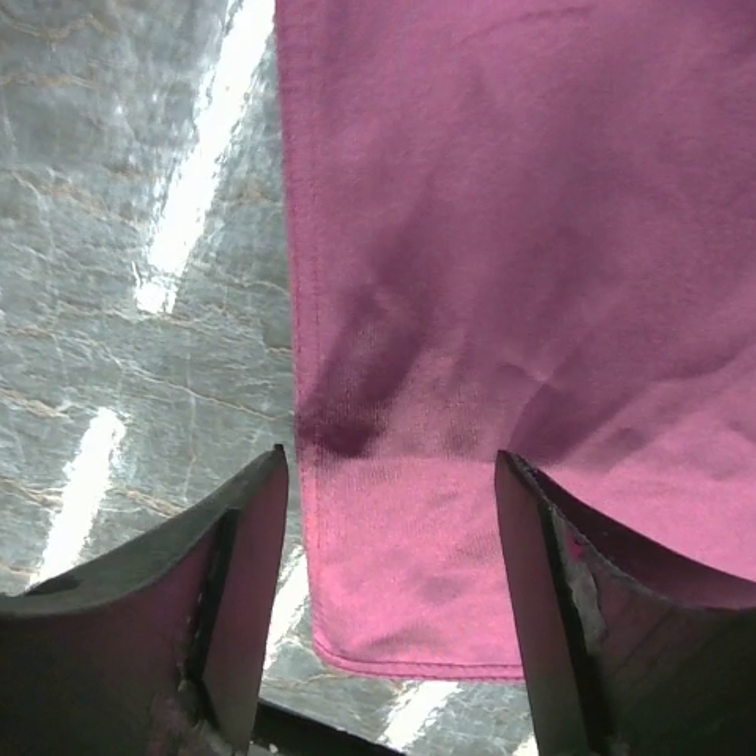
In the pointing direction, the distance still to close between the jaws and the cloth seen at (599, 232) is 29 mm.
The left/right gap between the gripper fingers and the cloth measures 45 mm right.
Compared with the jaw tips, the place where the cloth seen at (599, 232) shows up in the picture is higher.
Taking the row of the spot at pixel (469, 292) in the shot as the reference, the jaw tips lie below it.
